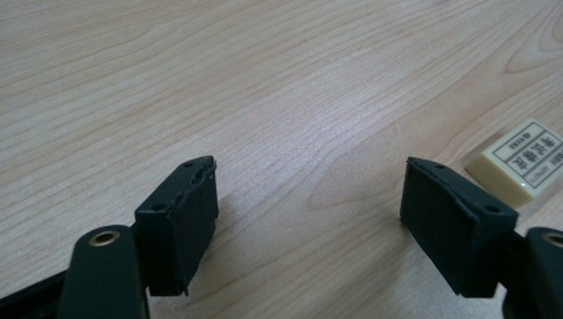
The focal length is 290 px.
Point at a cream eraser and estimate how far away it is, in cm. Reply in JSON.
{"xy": [514, 169], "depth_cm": 10.3}
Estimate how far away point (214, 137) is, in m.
0.123
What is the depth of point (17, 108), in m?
0.128
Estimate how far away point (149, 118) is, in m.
0.127
